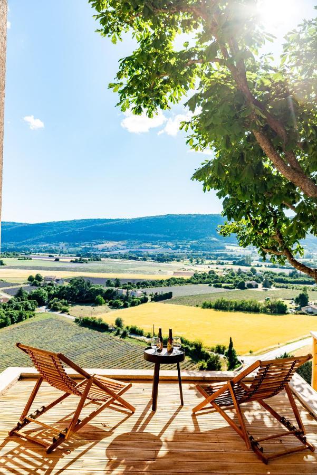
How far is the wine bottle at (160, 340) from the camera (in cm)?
324.2
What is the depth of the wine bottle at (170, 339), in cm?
322.3
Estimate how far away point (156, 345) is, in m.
3.315
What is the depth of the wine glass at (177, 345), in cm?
350.0
